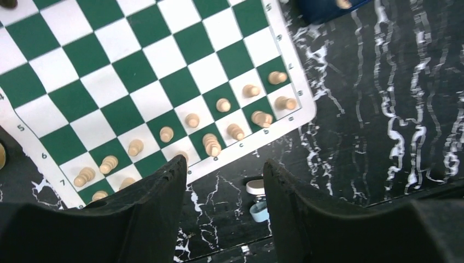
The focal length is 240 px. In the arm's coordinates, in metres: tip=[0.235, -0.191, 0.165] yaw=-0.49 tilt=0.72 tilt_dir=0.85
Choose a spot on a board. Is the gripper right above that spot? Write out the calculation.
Board: at (115, 66)
Where the gripper would land: (201, 126)
Error right in the picture: about -0.095 m
Error up in the picture: about 0.072 m
Picture right, in the arm's axes = (cos(yaw), sin(yaw)) = (cos(-0.49), sin(-0.49)) = (0.882, -0.471)
Picture up, in the arm's axes = (-sin(yaw), cos(yaw)) = (0.471, 0.882)
Move = error right * picture right + error up * picture up = -0.095 * (0.882, -0.471) + 0.072 * (0.471, 0.882) = (-0.050, 0.108) m
Goal = tip + move = (0.235, -0.191) + (-0.050, 0.108) = (0.185, -0.083) m
Length of the move = sqrt((-0.050)^2 + 0.108^2) = 0.119 m
Lined up (within 0.02 m)? 0.119 >= 0.02, so no
